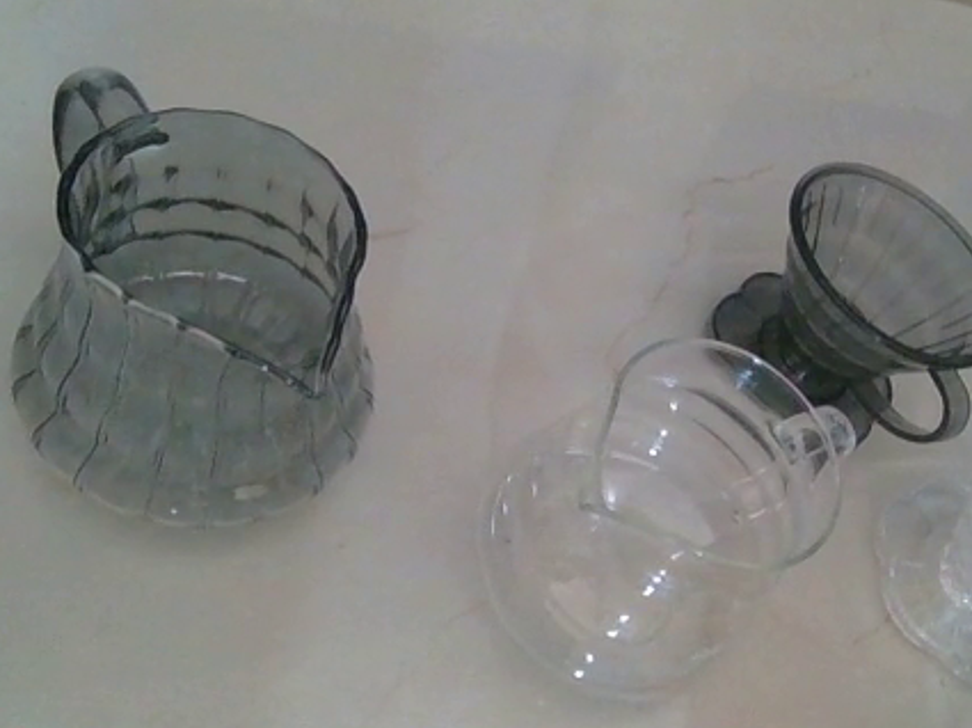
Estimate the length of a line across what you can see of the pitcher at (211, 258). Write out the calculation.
Real size ≈ 12.0 cm
Endpoints: (168, 520), (236, 115)
Apparent size = sqrt((236 - 168)^2 + (520 - 115)^2) = 411 px
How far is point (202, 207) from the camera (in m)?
0.28
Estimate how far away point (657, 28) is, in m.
0.54
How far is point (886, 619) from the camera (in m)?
0.38
